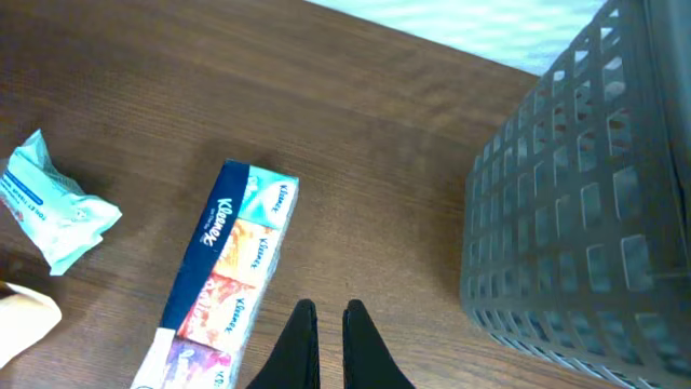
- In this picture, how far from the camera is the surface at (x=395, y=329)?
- 36.4 centimeters from the camera.
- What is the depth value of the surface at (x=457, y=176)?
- 43.5 centimeters from the camera.
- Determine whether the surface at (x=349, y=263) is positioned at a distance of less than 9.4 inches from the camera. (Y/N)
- N
